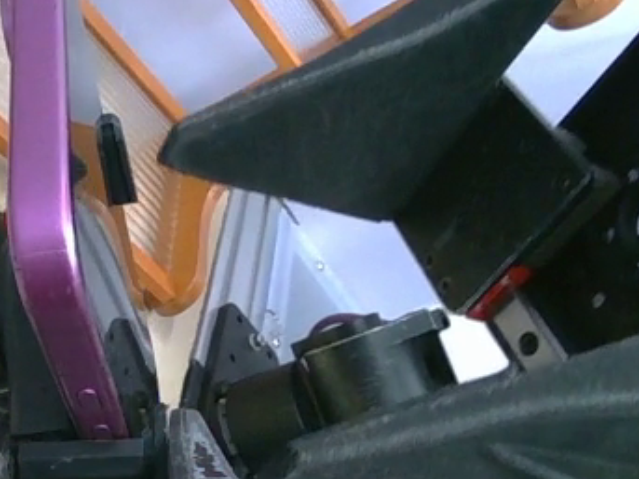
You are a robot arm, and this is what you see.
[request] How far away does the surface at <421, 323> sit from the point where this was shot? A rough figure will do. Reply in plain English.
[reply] It's roughly 462 millimeters from the lens.
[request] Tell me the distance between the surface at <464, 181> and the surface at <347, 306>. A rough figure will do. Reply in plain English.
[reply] It's about 602 millimeters.
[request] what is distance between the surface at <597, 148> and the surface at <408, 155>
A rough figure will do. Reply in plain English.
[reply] Around 45 millimeters.
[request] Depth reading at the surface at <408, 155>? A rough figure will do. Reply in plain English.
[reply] The depth is 227 millimeters.
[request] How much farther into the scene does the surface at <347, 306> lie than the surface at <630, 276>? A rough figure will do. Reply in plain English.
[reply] The surface at <347, 306> is 620 millimeters farther back.
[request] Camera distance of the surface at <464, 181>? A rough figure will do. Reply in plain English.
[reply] About 227 millimeters.
